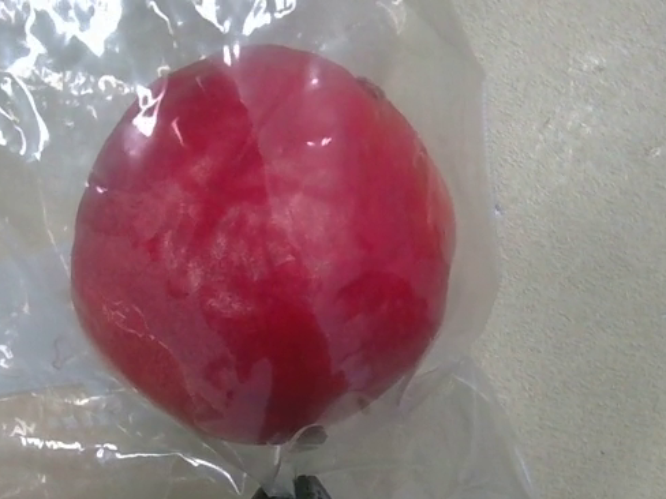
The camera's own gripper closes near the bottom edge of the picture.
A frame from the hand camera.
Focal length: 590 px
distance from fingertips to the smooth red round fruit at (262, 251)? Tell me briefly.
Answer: Estimated at 6.9 cm.
